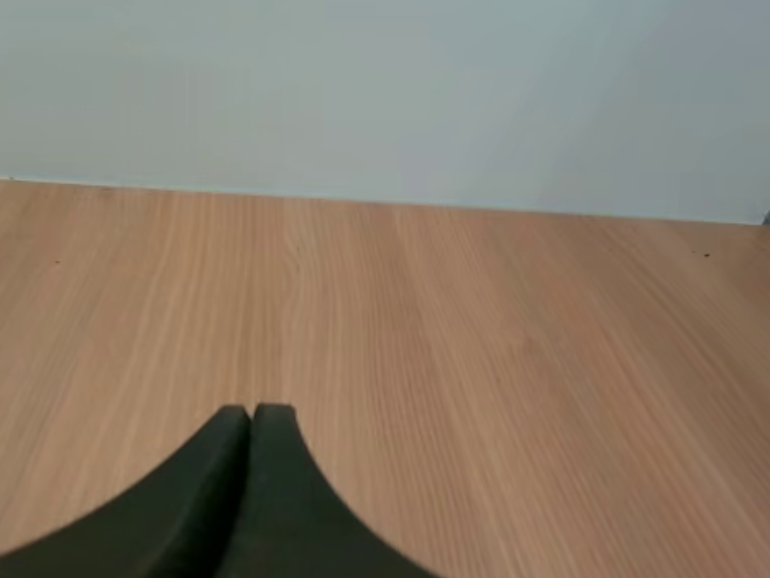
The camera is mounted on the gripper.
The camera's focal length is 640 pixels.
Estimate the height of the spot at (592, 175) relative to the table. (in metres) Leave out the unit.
0.034
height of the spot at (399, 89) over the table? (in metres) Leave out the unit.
0.091
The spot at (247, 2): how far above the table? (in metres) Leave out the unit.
0.140
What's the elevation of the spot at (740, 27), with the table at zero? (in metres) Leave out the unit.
0.156
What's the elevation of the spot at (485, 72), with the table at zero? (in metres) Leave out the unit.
0.108
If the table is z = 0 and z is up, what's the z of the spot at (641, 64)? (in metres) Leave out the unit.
0.124
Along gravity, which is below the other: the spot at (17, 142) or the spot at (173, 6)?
spot at (17, 142)
